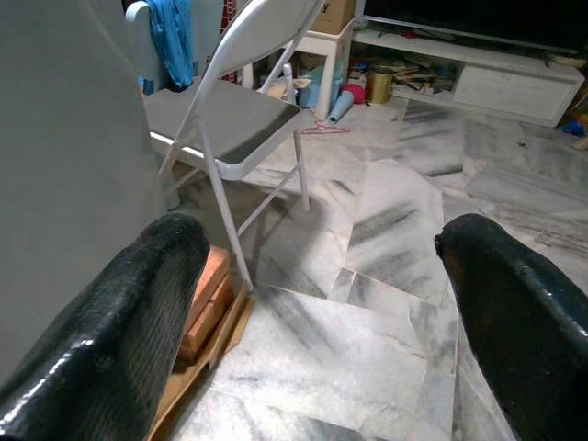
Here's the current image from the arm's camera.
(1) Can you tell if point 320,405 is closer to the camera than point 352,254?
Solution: yes
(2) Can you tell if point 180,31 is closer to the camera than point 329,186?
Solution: yes
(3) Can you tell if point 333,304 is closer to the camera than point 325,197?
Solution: yes
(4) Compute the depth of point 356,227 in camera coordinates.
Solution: The depth of point 356,227 is 127.9 centimetres.
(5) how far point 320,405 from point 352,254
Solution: The real-world distance between point 320,405 and point 352,254 is approximately 48.1 centimetres.
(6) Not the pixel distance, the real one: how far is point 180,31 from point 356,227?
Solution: A string stretched from point 180,31 to point 356,227 would measure 79.7 centimetres.
